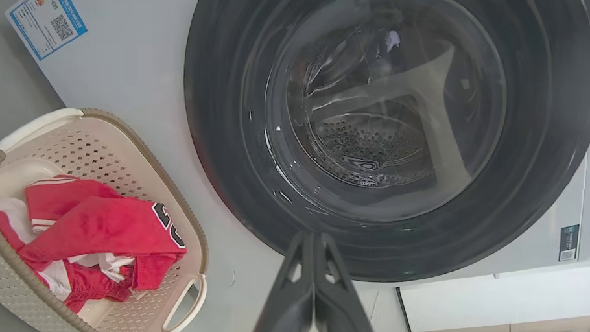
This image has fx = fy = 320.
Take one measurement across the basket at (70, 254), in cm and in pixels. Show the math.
Real size ≈ 22.8 cm
Endpoints: (12, 313), (159, 166)
Apparent size = √((159 − 12)² + (313 − 166)²) = 208 px
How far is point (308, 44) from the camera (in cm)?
39.3
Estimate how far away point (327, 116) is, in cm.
44.2
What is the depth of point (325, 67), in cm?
40.9
